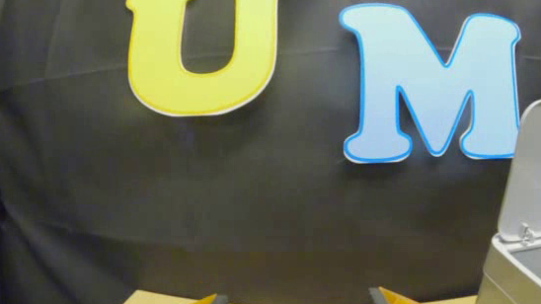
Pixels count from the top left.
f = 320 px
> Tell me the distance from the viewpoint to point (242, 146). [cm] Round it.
About 57 centimeters.
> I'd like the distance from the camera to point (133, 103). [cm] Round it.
About 58 centimeters.
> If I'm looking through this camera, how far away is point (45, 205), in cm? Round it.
About 64 centimeters.
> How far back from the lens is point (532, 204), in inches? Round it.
About 12 inches.
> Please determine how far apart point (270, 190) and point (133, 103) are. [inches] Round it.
About 13 inches.
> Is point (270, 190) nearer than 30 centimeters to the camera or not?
No.
